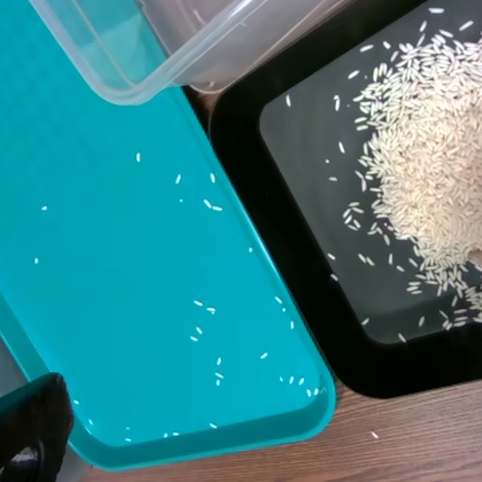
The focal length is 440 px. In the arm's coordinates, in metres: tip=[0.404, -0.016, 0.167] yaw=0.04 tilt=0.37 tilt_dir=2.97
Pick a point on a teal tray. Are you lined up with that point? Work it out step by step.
Teal tray: pixel (94, 249)
Going straight down, the gripper lands at: (385, 206)
Gap right in the image ≈ -0.219 m
Gap up in the image ≈ -0.060 m
Image right, in the arm's axes = (cos(yaw), sin(yaw)) = (cos(0.04), sin(0.04)) = (0.999, 0.040)
Image up, in the arm's axes = (-sin(yaw), cos(yaw)) = (-0.040, 0.999)
Move = gap right × image right + gap up × image up = -0.219 × (0.999, 0.040) + (-0.060) × (-0.040, 0.999) = (-0.216, -0.069) m
Goal = tip + move = (0.404, -0.016) + (-0.216, -0.069) = (0.188, -0.085) m
Distance to move = √((-0.216)² + (-0.069)²) = 0.227 m
Lined up (within 0.02 m)? 0.227 ≥ 0.02, so no
